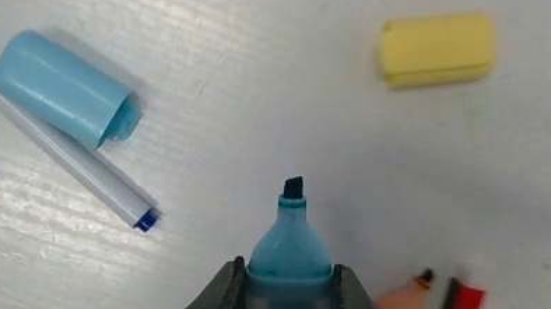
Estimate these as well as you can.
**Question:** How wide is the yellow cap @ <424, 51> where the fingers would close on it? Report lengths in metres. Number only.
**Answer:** 0.023

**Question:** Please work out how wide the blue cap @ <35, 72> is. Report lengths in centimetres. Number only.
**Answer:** 2.3

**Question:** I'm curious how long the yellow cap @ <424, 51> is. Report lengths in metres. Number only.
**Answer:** 0.042

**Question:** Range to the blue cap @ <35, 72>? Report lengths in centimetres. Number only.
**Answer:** 17.6

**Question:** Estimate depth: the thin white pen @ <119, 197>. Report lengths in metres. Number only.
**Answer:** 0.200

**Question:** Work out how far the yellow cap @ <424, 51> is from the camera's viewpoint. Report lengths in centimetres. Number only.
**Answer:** 19.2

